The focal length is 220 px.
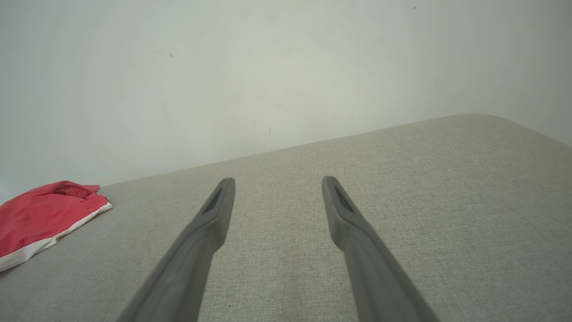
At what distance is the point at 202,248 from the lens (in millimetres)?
76

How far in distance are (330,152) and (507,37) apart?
0.496m

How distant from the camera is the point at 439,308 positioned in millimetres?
157

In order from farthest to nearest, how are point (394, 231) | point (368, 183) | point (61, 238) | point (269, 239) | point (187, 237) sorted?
point (61, 238) > point (368, 183) > point (269, 239) > point (394, 231) > point (187, 237)

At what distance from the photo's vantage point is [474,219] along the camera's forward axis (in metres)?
0.207

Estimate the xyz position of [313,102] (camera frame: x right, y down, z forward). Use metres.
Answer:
(0.068, -0.197, 0.570)

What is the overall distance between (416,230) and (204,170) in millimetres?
402

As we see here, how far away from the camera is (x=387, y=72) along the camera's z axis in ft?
1.707

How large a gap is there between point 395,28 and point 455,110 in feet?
0.841

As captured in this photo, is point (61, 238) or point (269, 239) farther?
point (61, 238)

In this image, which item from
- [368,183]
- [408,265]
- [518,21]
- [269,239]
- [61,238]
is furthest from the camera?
[518,21]

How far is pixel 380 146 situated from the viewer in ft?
1.204

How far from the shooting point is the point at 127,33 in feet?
1.715

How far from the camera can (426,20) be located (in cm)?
46.4

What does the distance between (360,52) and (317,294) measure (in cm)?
52.7

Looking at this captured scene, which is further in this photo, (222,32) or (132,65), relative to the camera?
(132,65)

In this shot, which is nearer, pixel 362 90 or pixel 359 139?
pixel 359 139

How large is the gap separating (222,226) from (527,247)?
246 millimetres

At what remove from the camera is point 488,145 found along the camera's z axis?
11.83 inches

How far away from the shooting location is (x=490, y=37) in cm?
46.2

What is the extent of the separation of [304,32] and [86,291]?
601 mm

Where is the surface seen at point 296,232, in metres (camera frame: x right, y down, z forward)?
(0.011, 0.062, 0.247)

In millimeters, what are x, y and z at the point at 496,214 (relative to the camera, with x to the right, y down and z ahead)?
(203, 35, 205)
